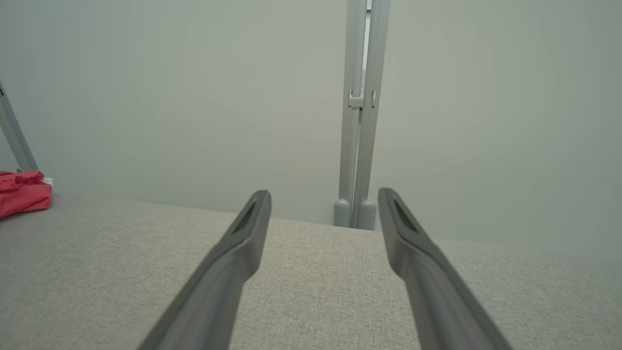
Given 140 centimeters, is the point at (474, 204) nearer the camera than that?
Answer:
yes
Can you tell how far the point at (28, 269) is from the camera, in centimetres? Leave out the unit.
Answer:
27.4
what is distance of the point at (362, 138) to the camera
Use centimetres. Leave out the unit.
Answer:
59.9
Checking: how far is the point at (576, 19) from my camera right now, in centimetres? Leave out the unit.
Answer:
43.4
The point at (576, 19) and the point at (474, 204): distance, in centimetres? Leave out the unit.
Answer:
38.8
What depth does the camera see the point at (417, 88) at, in centimetres? Leave out the unit.
Answer:
53.6
